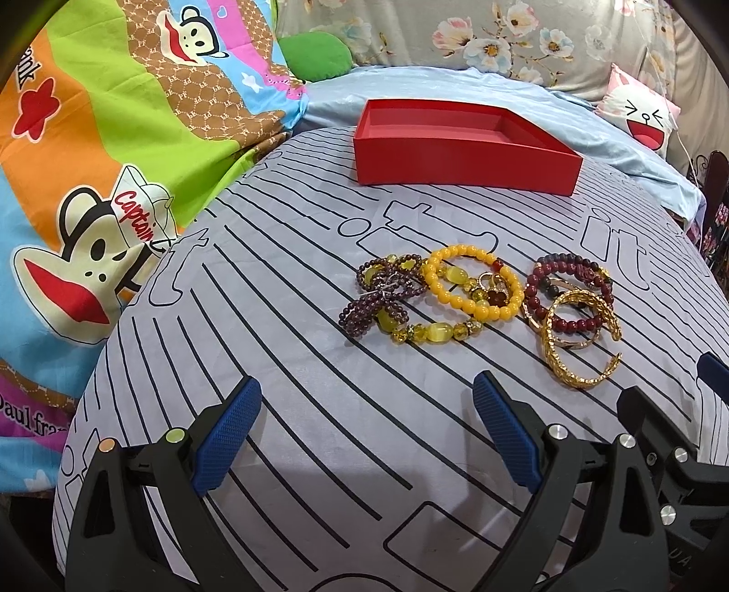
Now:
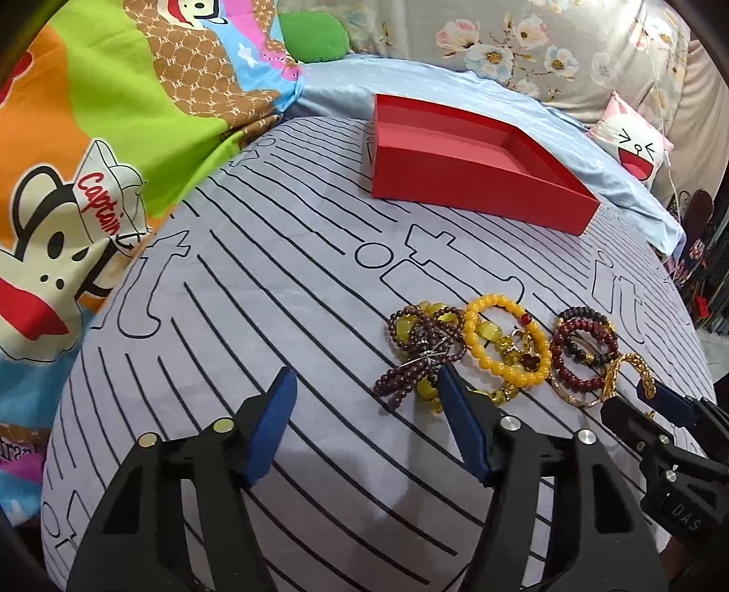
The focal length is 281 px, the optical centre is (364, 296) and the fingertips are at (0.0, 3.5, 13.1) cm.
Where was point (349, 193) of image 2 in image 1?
[340, 184]
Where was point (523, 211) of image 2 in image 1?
[506, 179]
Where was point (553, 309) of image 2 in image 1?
[531, 257]
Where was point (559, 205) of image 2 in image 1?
[539, 167]
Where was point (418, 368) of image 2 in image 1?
[372, 298]
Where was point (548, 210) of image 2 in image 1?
[529, 173]
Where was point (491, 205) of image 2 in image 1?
[473, 177]
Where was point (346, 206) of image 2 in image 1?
[336, 194]
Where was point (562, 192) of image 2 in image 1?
[541, 153]
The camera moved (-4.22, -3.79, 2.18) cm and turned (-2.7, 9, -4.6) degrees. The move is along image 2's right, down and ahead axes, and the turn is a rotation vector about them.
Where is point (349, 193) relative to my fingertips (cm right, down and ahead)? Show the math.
Same point in image 1: (340, 184)
Lens distortion: small
Without the rotation = (340, 184) rotated by (2.7, -9, 4.6) degrees = (304, 162)
Parallax in x = 304 - 349 = -45 px
Pixels from centre = 304 - 364 = -60 px
Depth = (focal length * move right - pixels from centre * move ahead) / parallax = (281 * (-4.22) - (-60) * 2.18) / (-45) = (-1185.82 - (-130.8)) / (-45) = -1055.02 / (-45) = 23.4 cm
Right of the camera ~ -1.3 cm
Down from the camera ~ -8.9 cm
From the fingertips = (right, down, depth) - fingertips = (-1.3, -8.9, 23.4) - (0.0, 3.5, 13.1) = (-1.3, -12.4, 10.3) cm
Between the fingers? no
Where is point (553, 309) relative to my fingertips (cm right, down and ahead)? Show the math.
Same point in image 1: (531, 257)
Lens distortion: too large to triangulate
Depth by eye ~ 17.1 cm
Right of the camera ~ 13.8 cm
Down from the camera ~ 1.0 cm
From the fingertips = (right, down, depth) - fingertips = (13.8, 1.0, 17.1) - (0.0, 3.5, 13.1) = (13.8, -2.5, 4.0) cm
Between the fingers? no
